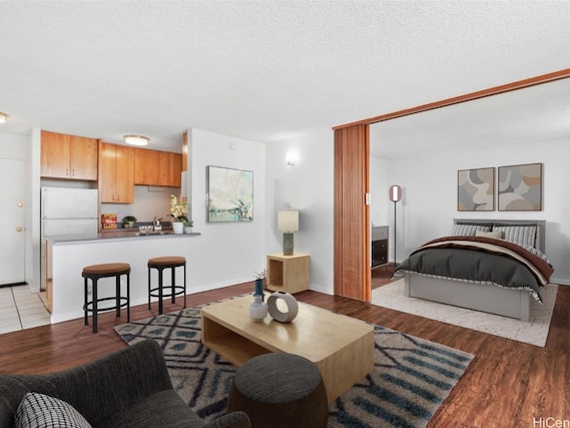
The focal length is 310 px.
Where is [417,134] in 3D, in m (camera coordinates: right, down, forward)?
(2.25, -1.34, 5.12)

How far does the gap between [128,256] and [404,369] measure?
3527 millimetres

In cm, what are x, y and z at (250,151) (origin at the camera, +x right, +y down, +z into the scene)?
(-60, -110, 545)

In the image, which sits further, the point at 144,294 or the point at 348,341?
the point at 144,294

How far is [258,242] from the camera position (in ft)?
18.4

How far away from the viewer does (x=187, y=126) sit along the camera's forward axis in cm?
461

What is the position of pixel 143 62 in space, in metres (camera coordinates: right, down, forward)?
(-1.17, -1.26, 2.58)

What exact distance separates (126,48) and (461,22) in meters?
2.39

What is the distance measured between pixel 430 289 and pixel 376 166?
11.8 ft

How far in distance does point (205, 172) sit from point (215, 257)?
53.3 inches

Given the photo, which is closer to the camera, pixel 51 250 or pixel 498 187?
pixel 51 250

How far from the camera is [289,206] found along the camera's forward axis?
519 centimetres

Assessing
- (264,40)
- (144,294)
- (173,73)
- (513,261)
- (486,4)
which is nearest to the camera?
(486,4)

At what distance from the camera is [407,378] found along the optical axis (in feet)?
7.35

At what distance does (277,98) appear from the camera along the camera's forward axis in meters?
3.38

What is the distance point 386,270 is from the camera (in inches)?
249

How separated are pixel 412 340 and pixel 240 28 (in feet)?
9.87

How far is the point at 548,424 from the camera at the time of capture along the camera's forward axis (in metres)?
1.77

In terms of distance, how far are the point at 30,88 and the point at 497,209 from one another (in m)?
7.18

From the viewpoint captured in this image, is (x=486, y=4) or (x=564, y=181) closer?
(x=486, y=4)

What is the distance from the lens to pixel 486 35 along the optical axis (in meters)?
2.10

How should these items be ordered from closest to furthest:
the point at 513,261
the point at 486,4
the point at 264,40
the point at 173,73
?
the point at 486,4 < the point at 264,40 < the point at 173,73 < the point at 513,261

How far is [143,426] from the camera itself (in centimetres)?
126
